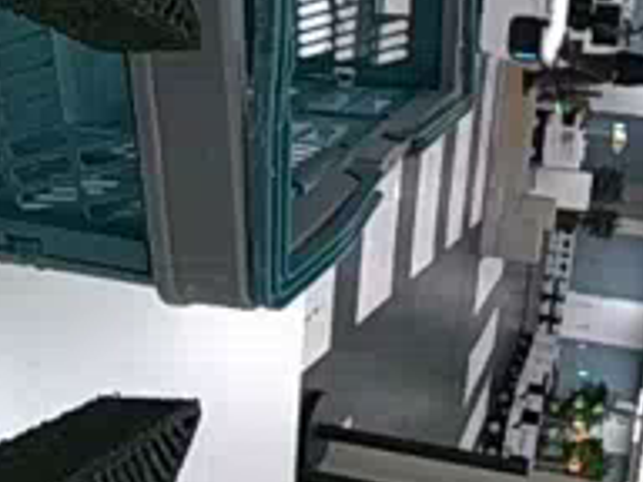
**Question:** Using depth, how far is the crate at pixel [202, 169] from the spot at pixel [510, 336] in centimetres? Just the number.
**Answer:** 1088

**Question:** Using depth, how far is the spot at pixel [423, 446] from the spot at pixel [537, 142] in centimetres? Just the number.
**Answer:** 689

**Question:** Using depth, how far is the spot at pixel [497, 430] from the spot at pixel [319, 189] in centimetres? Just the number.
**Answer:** 925

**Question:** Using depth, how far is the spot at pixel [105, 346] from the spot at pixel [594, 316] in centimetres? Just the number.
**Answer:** 1123

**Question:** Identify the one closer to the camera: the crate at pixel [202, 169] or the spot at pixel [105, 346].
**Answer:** crate at pixel [202, 169]

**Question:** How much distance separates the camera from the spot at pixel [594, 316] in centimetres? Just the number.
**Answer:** 1073

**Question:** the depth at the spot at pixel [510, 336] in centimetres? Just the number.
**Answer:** 1061

